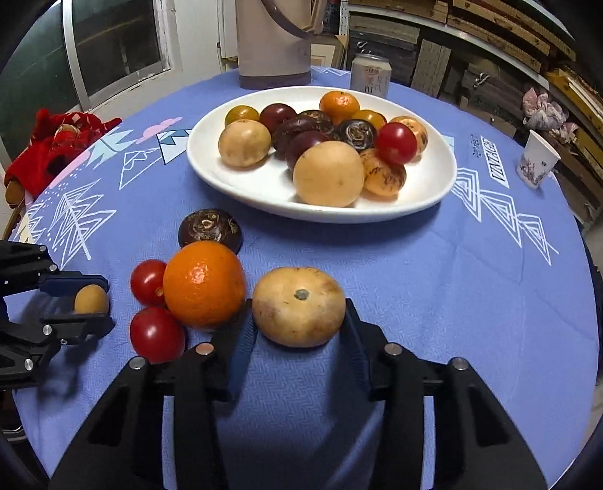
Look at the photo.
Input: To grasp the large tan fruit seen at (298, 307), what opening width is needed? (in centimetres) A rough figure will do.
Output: Roughly 4 centimetres.
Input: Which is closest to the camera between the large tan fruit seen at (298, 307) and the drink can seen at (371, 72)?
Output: The large tan fruit sits closer.
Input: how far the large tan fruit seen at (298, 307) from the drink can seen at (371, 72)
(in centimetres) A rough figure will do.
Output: About 35 centimetres, straight-line.
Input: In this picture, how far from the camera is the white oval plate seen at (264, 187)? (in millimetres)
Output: The depth is 173 millimetres.
